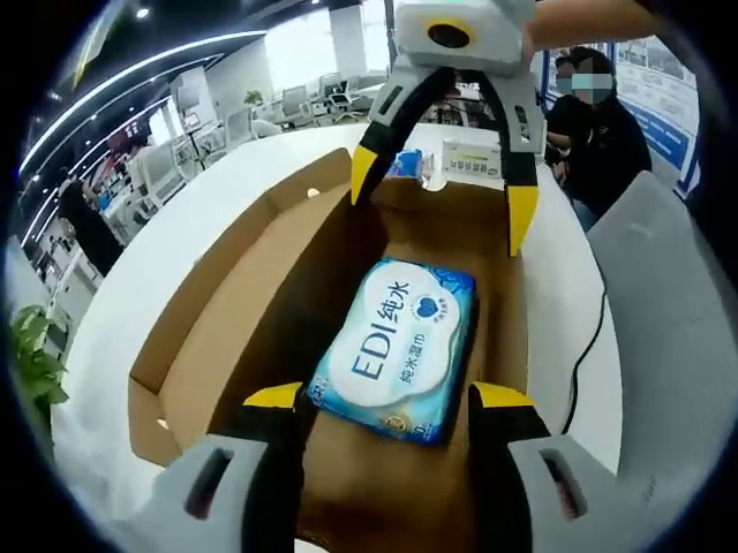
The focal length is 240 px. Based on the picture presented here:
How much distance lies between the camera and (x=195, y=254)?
1.129 feet

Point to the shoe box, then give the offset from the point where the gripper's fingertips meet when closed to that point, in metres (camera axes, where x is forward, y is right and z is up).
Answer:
(231, 311), offset (0.041, -0.118, 0.026)

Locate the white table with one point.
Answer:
[173, 230]

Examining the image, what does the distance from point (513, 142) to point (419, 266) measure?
0.115 metres

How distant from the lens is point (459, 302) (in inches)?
6.69

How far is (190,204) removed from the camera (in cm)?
50.8

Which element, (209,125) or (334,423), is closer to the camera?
(334,423)

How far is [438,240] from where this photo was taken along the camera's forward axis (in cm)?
26.9

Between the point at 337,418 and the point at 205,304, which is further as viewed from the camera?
the point at 205,304

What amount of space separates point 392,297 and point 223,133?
2.804 m

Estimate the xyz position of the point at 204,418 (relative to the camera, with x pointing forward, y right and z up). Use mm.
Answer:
(95, -103, -80)

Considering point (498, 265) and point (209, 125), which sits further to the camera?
point (209, 125)

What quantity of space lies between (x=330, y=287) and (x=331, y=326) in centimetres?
3.5

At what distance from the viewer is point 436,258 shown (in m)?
0.272

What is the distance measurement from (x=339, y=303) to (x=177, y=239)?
1.553ft

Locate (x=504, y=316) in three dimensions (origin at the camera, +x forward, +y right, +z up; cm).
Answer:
(16.4, 9.0, -2.6)

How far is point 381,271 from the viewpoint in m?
0.188

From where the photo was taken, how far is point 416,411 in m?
0.127

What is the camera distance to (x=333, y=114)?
135.35 inches

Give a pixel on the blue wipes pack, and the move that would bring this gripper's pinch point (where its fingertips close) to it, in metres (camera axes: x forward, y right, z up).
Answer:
(398, 350), offset (0.021, 0.012, 0.008)
